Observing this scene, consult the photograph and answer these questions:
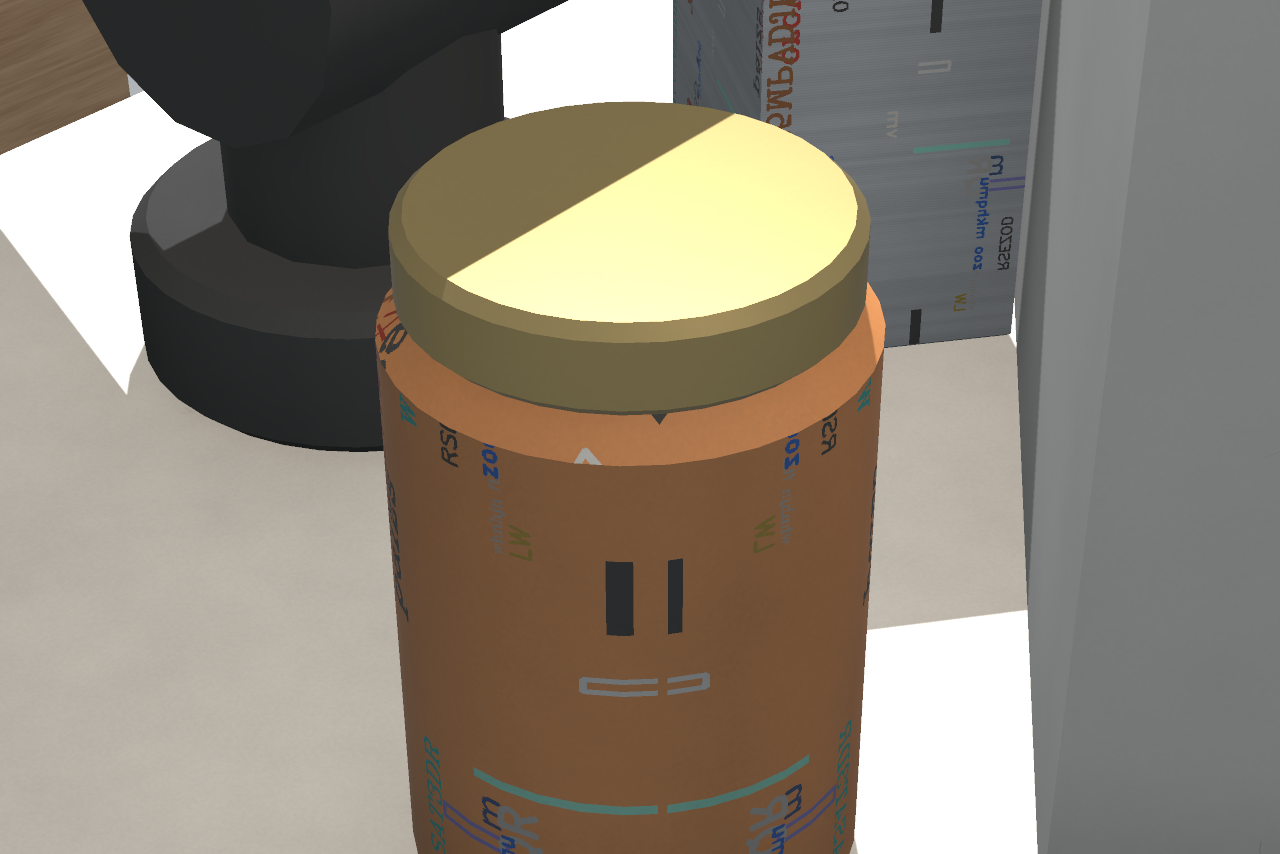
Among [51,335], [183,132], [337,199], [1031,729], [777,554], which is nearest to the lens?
[777,554]

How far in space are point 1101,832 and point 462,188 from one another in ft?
0.487

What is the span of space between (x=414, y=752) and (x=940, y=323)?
20.5 cm

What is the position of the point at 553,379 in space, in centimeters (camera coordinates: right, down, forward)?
(-1.2, -0.6, 33.2)

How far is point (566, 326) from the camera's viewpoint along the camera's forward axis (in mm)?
328

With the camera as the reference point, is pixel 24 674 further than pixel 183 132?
No

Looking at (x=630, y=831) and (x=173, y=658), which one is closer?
(x=630, y=831)

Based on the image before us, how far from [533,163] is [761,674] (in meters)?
0.084

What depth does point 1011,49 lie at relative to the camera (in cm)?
51.9

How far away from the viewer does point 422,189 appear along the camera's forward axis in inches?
14.12

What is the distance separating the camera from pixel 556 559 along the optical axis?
13.60 inches

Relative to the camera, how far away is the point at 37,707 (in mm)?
454

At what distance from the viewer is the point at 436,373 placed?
347 mm

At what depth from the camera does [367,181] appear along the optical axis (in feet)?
1.664

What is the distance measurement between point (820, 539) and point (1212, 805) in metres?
0.087

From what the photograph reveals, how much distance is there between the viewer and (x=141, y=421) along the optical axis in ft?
1.748

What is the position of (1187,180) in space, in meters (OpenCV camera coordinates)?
(0.074, -0.033, 0.330)
